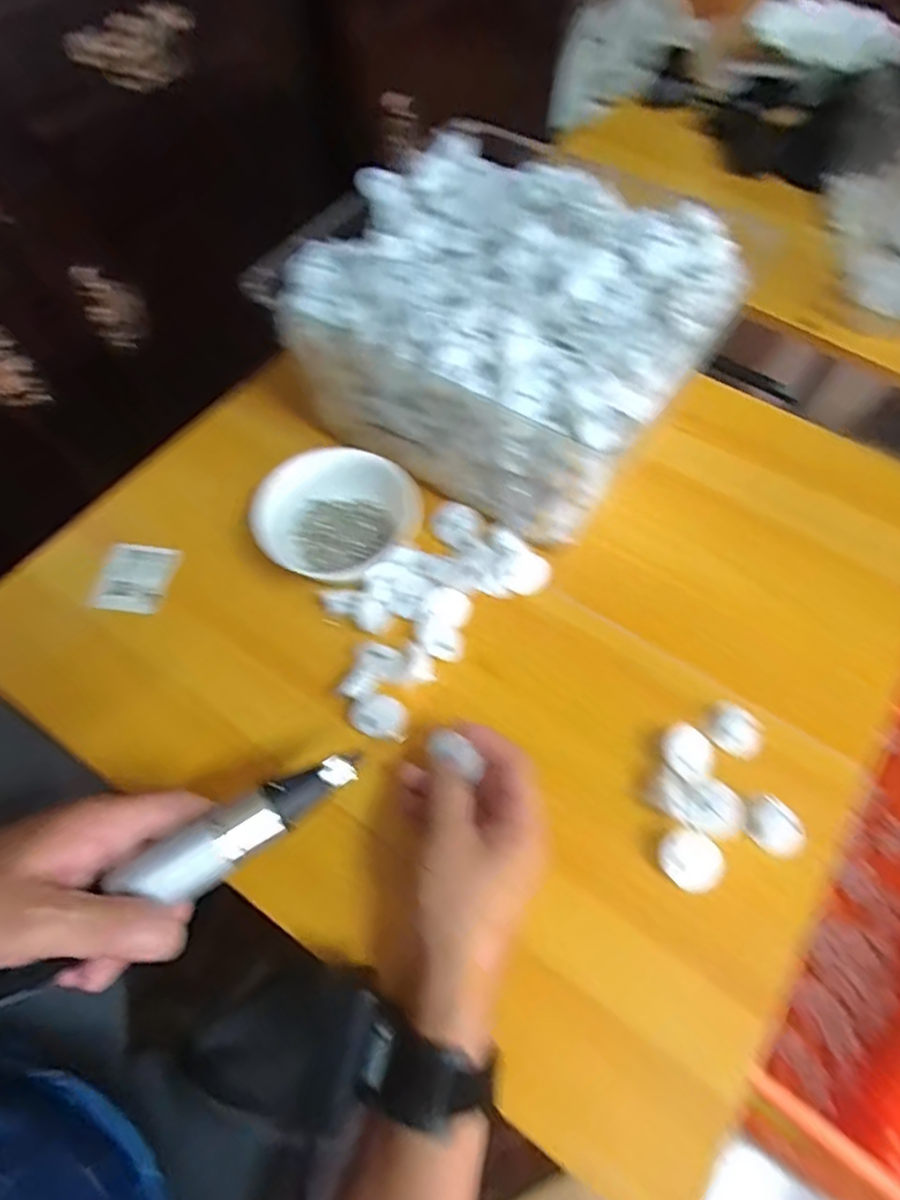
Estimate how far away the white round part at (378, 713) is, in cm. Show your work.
Edges: (347, 716), (408, 716)
Physical size ≈ 4.2 cm
Size in pixels = 408 - 347 = 61 px
Focal length ≈ 660 px
Distance from the camera = focal length · physical size / size in pixels = 660 · 4.2 / 61 = 45.4 cm
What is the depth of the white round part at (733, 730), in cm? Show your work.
Edges: (707, 717), (762, 744)
Physical size ≈ 4.2 cm
Size in pixels = √((762 - 707)² + (744 - 717)²) = 61 px
Distance from the camera = focal length · physical size / size in pixels = 660 · 4.2 / 61 = 45.4 cm
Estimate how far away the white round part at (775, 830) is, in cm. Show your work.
Edges: (775, 797), (775, 857)
Physical size ≈ 3.8 cm
Size in pixels = 857 - 797 = 60 px
Distance from the camera = focal length · physical size / size in pixels = 660 · 3.8 / 60 = 41.8 cm
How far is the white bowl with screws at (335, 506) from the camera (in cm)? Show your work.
Edges: (248, 514), (423, 514)
Physical size ≈ 13.7 cm
Size in pixels = 423 - 248 = 175 px
Distance from the camera = focal length · physical size / size in pixels = 660 · 13.7 / 175 = 51.7 cm
